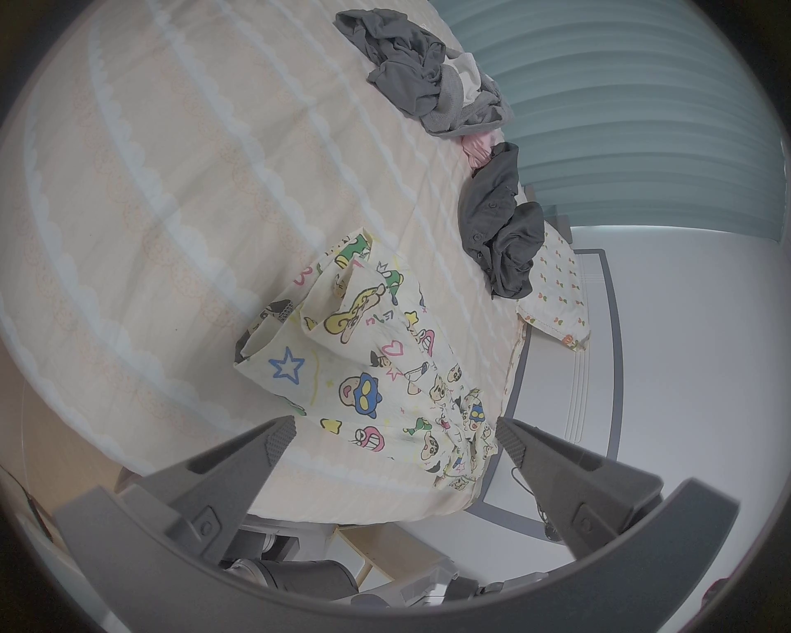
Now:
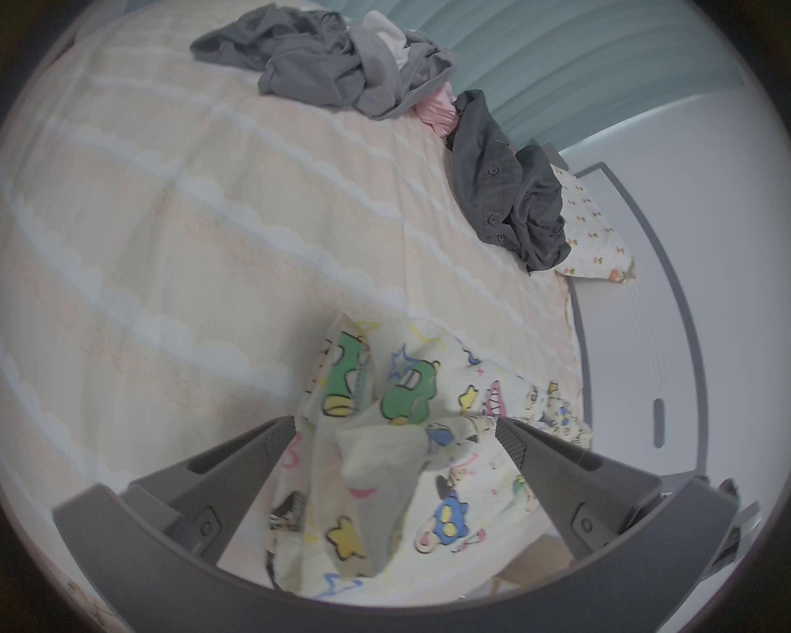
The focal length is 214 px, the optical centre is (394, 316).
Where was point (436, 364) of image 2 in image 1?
[402, 277]
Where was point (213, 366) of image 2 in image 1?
[287, 210]
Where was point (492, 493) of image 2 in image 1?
[400, 411]
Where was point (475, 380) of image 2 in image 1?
[419, 312]
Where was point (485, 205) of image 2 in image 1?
[476, 225]
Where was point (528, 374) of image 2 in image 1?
[459, 359]
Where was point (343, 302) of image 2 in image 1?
[364, 224]
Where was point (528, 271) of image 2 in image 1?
[492, 294]
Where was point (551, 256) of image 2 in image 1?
[513, 288]
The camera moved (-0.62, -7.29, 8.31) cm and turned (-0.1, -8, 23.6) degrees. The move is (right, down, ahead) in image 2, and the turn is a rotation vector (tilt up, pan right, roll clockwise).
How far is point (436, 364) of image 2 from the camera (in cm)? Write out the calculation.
In image 1: (402, 277)
Lens distortion: small
With the camera's turn undone = (402, 277) rotated by (0.1, 8, -23.6) degrees = (415, 270)
Disparity in y = 270 - 364 = -94 px
Pixels from centre = 270 - 316 = -46 px
Depth = (focal length * move down - pixels from centre * move ahead) / disparity = (214 * (-7.29) - (-46) * 8.31) / (-94) = (-1560.06 - (-382.26)) / (-94) = -1177.8 / (-94) = 12.5 cm
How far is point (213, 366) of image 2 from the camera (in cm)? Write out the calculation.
In image 1: (287, 210)
Lens distortion: too large to triangulate
Estimated depth ~ 8.2 cm
